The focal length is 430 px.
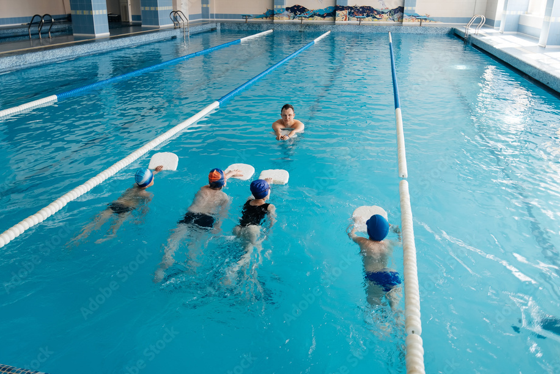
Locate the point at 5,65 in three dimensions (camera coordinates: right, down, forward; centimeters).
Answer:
(-598, -264, 929)

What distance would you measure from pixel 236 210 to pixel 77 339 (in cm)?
173

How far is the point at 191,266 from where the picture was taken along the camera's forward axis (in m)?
3.08

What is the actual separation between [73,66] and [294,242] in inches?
358

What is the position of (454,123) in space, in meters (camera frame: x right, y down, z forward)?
(2.55, -0.93, 6.38)

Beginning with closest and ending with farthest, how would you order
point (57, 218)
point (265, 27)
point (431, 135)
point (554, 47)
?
point (57, 218)
point (431, 135)
point (554, 47)
point (265, 27)

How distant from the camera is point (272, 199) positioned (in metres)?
4.11

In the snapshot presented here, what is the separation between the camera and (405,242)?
2786 mm

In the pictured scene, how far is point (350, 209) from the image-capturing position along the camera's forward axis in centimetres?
395

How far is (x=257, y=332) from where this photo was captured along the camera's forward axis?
2.57 m

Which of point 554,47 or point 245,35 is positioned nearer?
point 554,47

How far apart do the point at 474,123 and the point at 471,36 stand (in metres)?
11.0

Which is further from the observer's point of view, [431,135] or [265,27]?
[265,27]

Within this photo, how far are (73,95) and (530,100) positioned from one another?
8.17 meters

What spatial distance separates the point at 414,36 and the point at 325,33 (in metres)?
3.67

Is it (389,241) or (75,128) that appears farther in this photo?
(75,128)

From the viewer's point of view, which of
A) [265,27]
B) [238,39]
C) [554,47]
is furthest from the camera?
[265,27]

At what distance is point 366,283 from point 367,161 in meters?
2.29

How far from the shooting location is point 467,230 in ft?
11.9

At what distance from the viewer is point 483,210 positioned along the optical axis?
3.93 m

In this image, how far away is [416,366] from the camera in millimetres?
1726

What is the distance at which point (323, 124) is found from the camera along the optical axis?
6333 mm

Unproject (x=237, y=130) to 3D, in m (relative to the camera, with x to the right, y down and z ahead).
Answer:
(-0.59, -0.79, 6.03)
